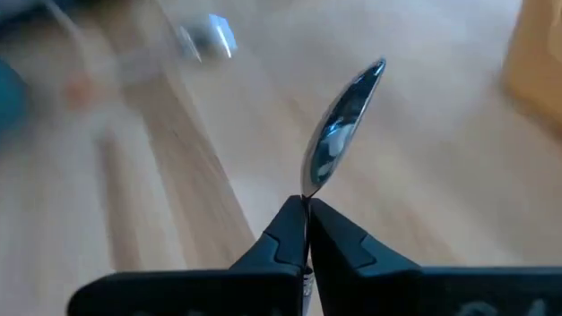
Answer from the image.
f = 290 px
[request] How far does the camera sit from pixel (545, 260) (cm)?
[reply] 13.7 centimeters
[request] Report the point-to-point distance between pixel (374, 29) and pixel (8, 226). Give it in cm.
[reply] 30.8 centimeters
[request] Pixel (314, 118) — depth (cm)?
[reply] 20.1 centimeters
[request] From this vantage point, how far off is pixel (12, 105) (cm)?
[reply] 26.4 centimeters
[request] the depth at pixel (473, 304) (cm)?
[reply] 3.6 centimeters
